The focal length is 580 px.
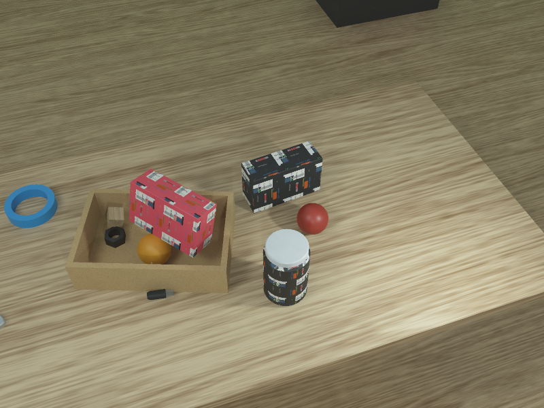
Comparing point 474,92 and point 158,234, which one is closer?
point 158,234

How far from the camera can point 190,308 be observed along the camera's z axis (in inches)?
43.73

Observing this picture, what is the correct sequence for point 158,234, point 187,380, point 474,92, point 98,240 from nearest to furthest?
1. point 187,380
2. point 158,234
3. point 98,240
4. point 474,92

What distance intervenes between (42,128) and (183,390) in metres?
1.724

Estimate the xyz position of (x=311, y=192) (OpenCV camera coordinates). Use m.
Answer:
(0.089, -0.027, 1.308)

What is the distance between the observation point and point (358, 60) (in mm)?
2732

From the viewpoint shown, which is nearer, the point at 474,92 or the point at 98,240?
the point at 98,240

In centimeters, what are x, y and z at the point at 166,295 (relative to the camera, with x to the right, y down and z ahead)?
(-20.2, 17.6, 111.9)

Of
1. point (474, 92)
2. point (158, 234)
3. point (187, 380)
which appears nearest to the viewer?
point (187, 380)

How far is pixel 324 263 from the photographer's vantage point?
3.878ft

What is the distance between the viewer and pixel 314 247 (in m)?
1.208

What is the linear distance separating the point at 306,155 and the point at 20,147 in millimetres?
1527

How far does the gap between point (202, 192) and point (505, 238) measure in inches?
25.41

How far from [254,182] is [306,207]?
118 mm

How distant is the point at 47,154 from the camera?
2298 millimetres

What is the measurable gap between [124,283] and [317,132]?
61.0 cm

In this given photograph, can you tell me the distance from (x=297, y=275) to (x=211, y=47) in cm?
199.3

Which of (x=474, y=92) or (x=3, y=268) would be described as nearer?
(x=3, y=268)

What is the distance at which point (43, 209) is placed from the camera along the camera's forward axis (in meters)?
1.241

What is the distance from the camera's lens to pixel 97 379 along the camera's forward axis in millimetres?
1015

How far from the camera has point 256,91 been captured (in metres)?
2.570

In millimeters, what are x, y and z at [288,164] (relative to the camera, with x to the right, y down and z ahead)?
(35, -82, 1226)

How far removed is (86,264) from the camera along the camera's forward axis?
108.6cm
